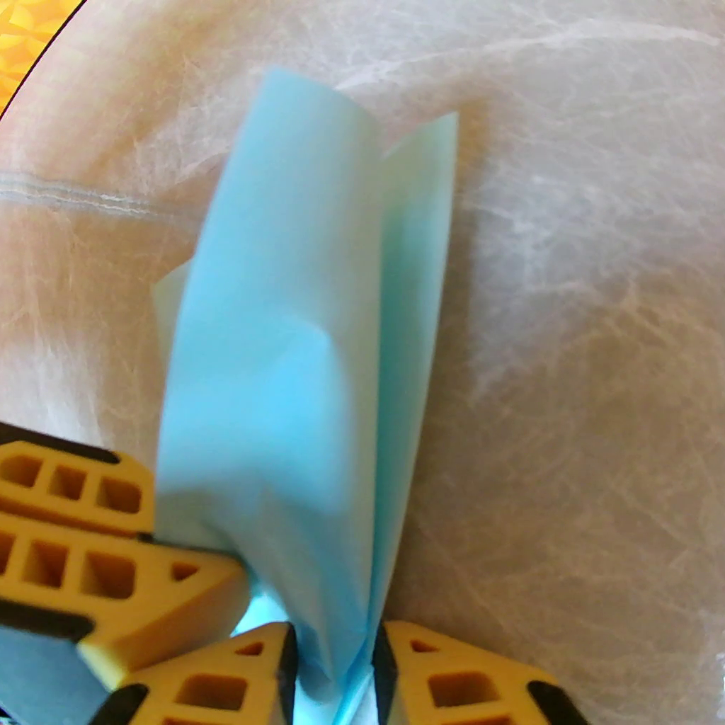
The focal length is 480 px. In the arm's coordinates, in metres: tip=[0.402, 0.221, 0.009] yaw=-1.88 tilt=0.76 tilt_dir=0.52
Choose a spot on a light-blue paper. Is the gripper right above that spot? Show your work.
Light-blue paper: at (306, 326)
Spot straight below the gripper: (336, 624)
Gap right in the image ≈ 0.007 m (measured parallel to the ground, though from here the point appears left of the landing spot)
Gap up in the image ≈ 0.058 m
Image right, in the arm's axes = (cos(yaw), sin(yaw)) = (cos(-1.88), sin(-1.88)) = (-0.304, -0.953)
Image up, in the arm's axes = (-sin(yaw), cos(yaw)) = (0.953, -0.304)
Move = gap right × image right + gap up × image up = 0.007 × (-0.304, -0.953) + 0.058 × (0.953, -0.304) = (0.053, -0.024) m
New position = tip + move = (0.402, 0.221) + (0.053, -0.024) = (0.455, 0.197) m
Length of the move = √(0.053² + (-0.024)²) = 0.058 m
Lined up (within 0.02 m)? 0.058 ≥ 0.02, so no
